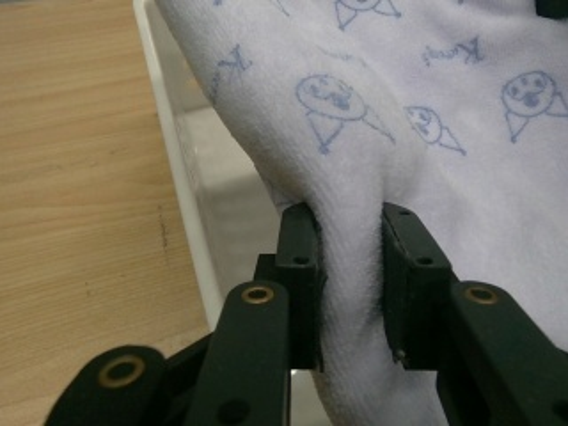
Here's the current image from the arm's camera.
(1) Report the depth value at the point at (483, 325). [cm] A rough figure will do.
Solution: 6 cm, roughly.
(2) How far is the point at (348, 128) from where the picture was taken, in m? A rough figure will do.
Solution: About 0.09 m.
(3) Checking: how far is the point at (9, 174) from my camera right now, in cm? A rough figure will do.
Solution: Roughly 25 cm from the viewpoint.
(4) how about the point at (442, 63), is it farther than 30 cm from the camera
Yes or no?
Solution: no
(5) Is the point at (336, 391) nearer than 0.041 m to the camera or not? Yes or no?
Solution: no
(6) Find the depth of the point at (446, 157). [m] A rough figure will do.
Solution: Roughly 0.13 m.
